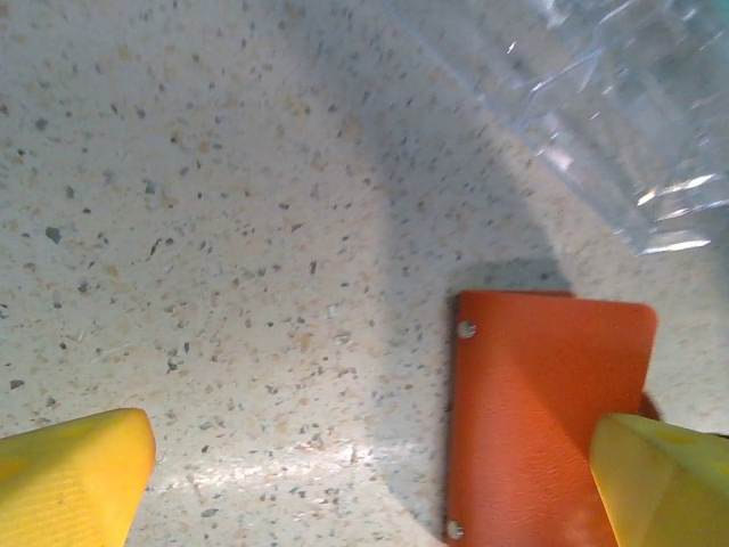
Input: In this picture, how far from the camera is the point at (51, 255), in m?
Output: 0.117 m.
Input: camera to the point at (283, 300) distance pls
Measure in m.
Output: 0.144 m.
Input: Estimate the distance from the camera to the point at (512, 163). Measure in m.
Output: 0.183 m.
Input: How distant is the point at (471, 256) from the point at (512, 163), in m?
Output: 0.044 m.
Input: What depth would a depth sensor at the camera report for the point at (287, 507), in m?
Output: 0.146 m.
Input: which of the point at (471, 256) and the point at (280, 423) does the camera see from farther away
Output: The point at (471, 256).
